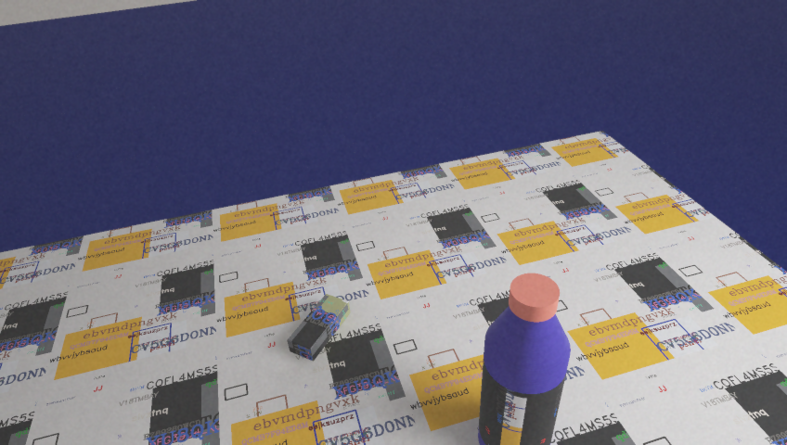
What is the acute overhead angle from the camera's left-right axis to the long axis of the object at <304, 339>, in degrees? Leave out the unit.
62
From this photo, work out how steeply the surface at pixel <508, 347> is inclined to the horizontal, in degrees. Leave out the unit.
65
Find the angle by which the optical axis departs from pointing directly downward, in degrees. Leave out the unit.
53
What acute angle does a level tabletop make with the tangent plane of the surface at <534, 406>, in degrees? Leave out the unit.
90
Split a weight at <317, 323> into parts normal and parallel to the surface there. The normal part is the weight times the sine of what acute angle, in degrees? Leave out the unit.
90
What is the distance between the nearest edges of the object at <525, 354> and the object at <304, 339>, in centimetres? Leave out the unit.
16.3
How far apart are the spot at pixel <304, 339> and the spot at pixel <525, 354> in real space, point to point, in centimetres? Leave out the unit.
23.6
